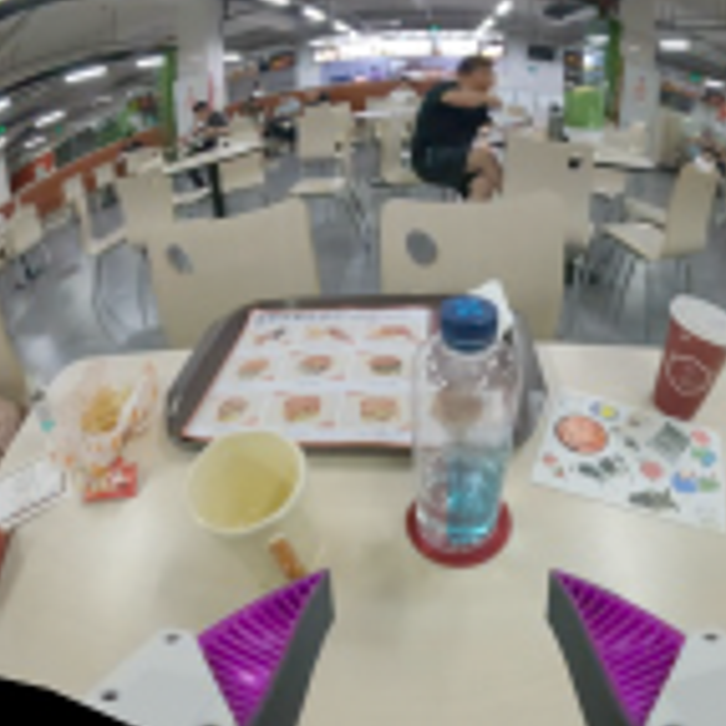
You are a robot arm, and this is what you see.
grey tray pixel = column 312, row 378
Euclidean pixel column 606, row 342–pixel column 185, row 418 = 192 cm
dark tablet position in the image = can't see any dark tablet
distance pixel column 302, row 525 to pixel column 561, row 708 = 23 cm
